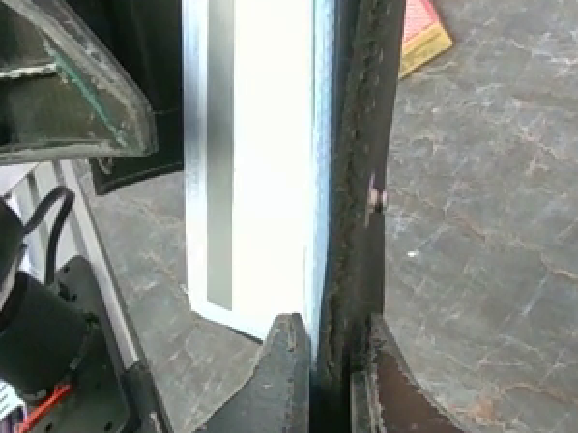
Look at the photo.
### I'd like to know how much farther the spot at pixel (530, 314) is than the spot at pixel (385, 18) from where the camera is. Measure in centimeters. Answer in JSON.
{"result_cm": 24.7}

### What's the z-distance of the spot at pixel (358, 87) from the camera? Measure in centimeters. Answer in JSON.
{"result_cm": 11.1}

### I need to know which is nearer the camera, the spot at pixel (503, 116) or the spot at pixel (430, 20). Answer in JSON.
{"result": "spot at pixel (503, 116)"}

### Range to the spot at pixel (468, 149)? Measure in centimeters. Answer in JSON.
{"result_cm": 45.1}

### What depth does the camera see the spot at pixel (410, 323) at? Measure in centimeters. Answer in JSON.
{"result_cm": 39.8}

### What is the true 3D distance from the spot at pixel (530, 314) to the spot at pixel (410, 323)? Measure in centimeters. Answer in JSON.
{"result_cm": 6.2}

